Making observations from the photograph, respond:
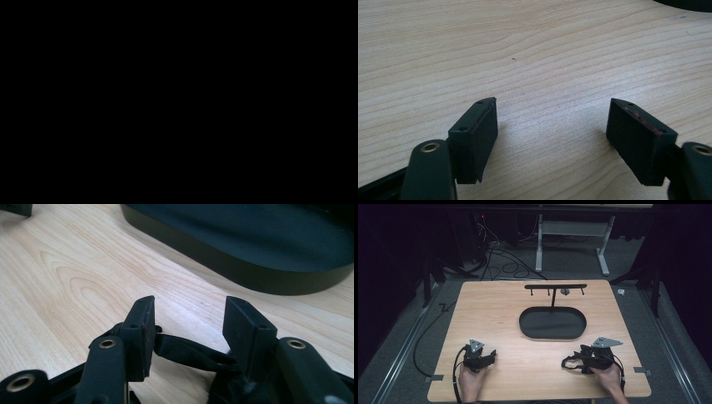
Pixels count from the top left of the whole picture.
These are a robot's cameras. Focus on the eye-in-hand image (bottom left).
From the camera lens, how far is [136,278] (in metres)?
0.193

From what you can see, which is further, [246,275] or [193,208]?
[193,208]

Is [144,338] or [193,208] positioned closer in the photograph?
[144,338]

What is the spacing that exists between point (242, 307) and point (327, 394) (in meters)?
0.047

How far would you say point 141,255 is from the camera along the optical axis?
0.211 metres

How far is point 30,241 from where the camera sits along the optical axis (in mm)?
251

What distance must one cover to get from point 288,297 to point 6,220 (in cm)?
39.8

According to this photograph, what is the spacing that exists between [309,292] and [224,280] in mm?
70

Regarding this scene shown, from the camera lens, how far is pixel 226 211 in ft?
0.779

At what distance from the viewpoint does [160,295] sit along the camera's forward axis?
0.178 meters

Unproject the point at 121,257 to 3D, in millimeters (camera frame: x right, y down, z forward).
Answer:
(-62, -52, 213)

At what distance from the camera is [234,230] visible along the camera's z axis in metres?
0.214

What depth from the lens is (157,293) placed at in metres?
0.180

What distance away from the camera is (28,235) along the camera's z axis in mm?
260

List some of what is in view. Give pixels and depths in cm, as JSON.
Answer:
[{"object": "strap", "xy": [185, 354], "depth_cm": 11.1}]

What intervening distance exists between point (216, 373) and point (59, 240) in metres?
0.250

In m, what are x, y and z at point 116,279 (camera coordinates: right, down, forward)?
(-0.062, -0.025, 0.195)
